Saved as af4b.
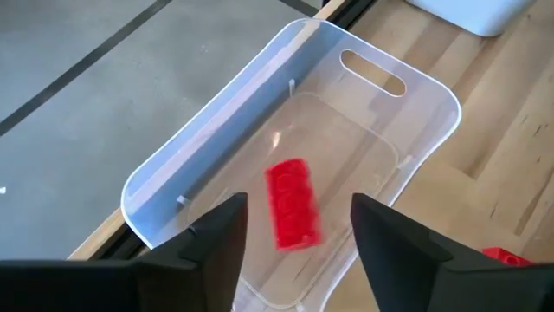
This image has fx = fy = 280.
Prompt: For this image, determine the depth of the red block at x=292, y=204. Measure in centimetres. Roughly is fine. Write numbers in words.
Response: twenty-two centimetres

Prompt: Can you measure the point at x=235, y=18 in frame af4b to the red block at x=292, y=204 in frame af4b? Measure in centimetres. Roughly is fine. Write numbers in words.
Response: one hundred fifty-one centimetres

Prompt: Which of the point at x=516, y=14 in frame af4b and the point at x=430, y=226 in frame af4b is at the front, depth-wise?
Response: the point at x=430, y=226 in frame af4b

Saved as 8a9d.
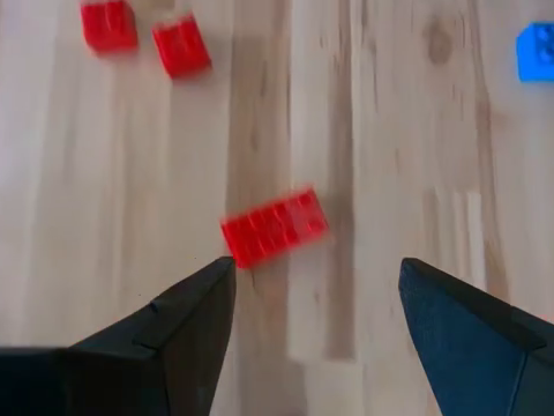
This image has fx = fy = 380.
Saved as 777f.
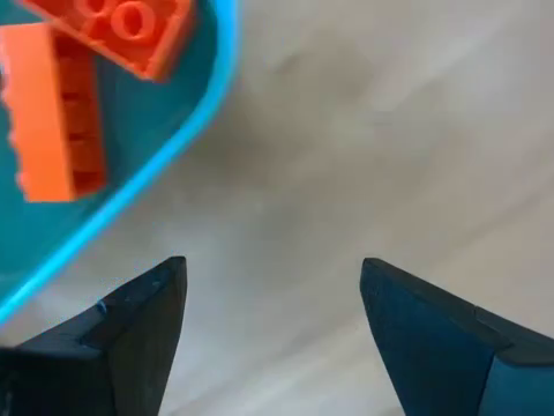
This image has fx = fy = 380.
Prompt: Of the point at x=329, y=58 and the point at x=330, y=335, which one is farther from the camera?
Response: the point at x=330, y=335

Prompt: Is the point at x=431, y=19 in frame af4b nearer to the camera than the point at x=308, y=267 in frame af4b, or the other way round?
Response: the point at x=308, y=267 in frame af4b

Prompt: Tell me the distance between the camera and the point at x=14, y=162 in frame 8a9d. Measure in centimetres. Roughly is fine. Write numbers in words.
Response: twenty-eight centimetres

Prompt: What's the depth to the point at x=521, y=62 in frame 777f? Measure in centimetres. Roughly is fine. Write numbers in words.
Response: sixteen centimetres

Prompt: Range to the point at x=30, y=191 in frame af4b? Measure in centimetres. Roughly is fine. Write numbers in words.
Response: one hundred seventeen centimetres

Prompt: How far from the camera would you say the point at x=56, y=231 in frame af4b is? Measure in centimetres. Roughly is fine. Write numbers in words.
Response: one hundred ten centimetres

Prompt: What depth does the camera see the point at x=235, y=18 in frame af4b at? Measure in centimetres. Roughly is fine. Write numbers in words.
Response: one hundred forty-nine centimetres

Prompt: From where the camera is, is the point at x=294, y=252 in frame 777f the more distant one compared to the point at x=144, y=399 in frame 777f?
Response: yes

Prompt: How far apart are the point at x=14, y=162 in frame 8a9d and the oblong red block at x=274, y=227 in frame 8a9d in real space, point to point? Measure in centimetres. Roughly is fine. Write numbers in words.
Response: twenty centimetres

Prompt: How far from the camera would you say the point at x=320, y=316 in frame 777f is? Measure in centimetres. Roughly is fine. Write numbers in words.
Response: nineteen centimetres

